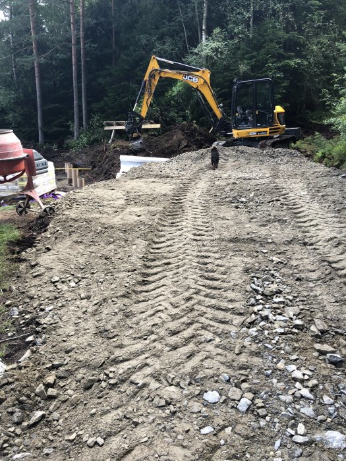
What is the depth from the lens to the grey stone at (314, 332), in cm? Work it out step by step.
Opposite edges: (310, 325), (320, 338)
Actual size parallel to the image plane ≈ 13.9 cm
Size in the image = √((320 − 310)² + (338 − 325)²) = 16 px
Focal length ≈ 380 px
Distance = focal length × actual size / size in the image = 380 × 13.9 / 16 = 330.1 cm
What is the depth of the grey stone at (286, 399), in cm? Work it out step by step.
Opposite edges: (279, 398), (293, 398)
Actual size parallel to the image plane ≈ 10.2 cm
Size in the image = 293 − 279 = 14 px
Distance = focal length × actual size / size in the image = 380 × 10.2 / 14 = 276.9 cm
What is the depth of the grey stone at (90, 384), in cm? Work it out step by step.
Opposite edges: (83, 389), (98, 376)
Actual size parallel to the image plane ≈ 16.0 cm
Size in the image = √((98 − 83)² + (389 − 376)²) = 20 px
Distance = focal length × actual size / size in the image = 380 × 16.0 / 20 = 304.0 cm
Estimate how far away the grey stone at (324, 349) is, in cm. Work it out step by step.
Opposite edges: (314, 347), (335, 350)
Actual size parallel to the image plane ≈ 18.4 cm
Size in the image = √((335 − 314)² + (350 − 347)²) = 21 px
Distance = focal length × actual size / size in the image = 380 × 18.4 / 21 = 333.0 cm
